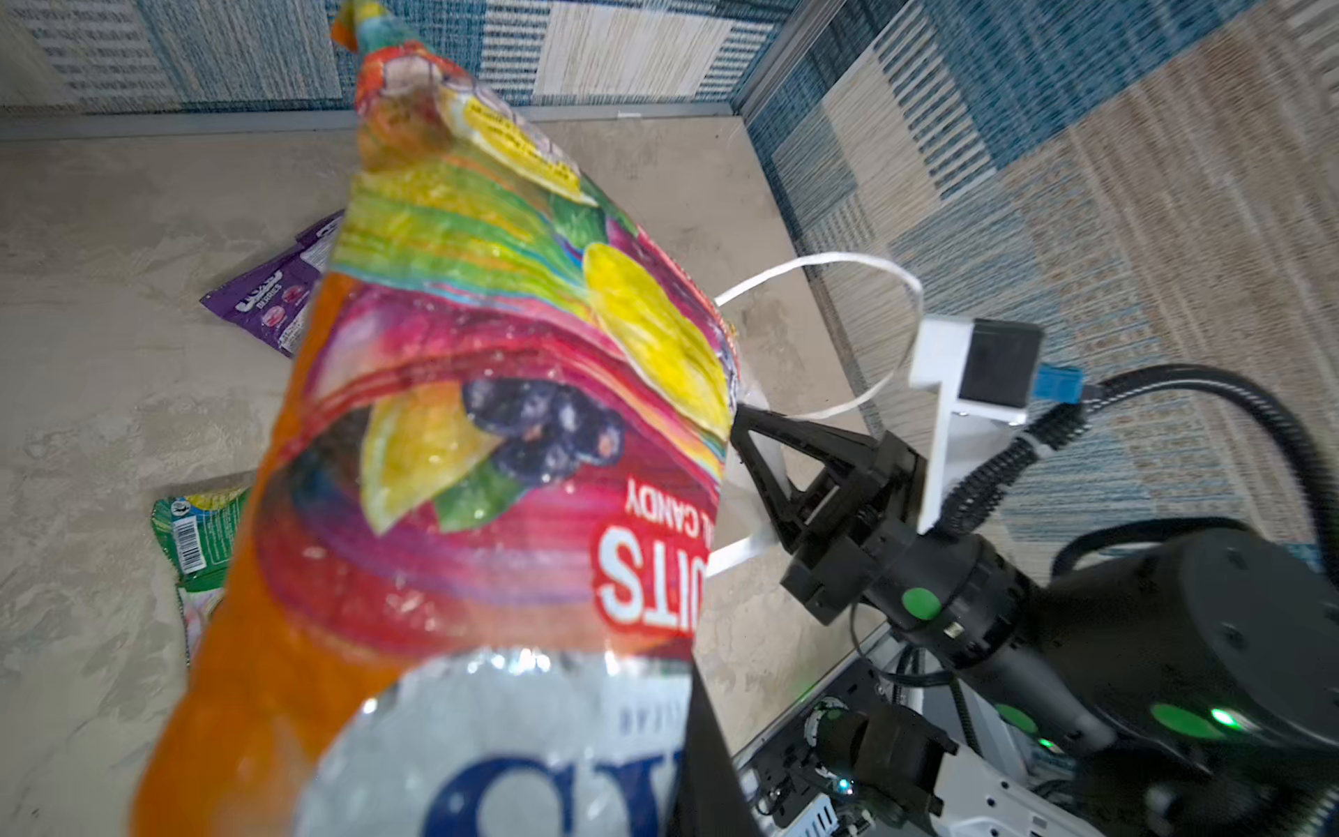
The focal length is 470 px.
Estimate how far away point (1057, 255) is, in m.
0.487
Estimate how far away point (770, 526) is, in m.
0.268
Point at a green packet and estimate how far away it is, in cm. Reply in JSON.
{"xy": [197, 521], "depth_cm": 34.0}
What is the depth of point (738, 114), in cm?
75.4
